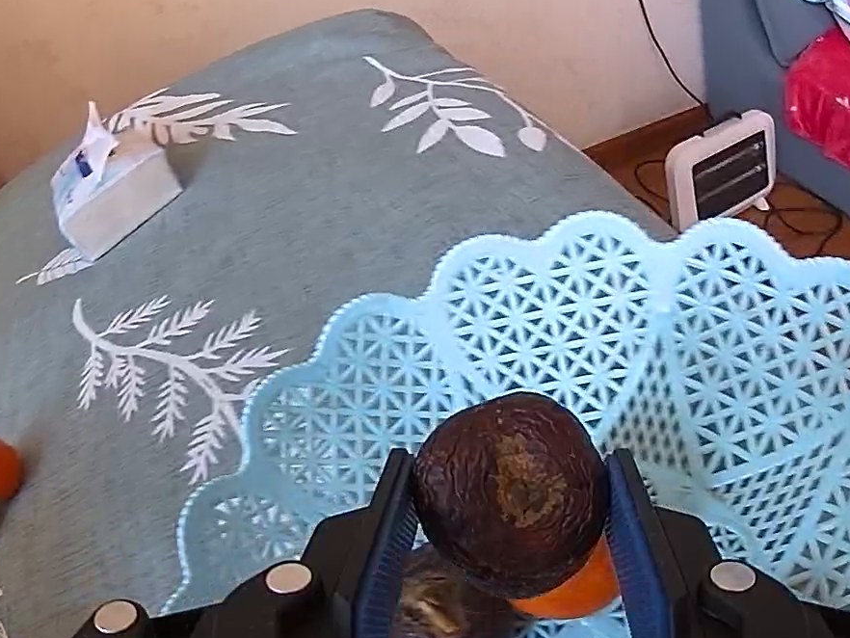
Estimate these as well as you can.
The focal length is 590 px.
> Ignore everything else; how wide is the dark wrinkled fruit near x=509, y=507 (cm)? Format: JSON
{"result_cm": 3.7}
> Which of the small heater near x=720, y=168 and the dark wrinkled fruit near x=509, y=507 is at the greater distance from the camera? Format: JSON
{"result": "small heater"}
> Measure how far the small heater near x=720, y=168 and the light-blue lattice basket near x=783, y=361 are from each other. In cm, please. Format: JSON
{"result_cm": 117.0}
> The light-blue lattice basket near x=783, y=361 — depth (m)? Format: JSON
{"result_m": 0.159}
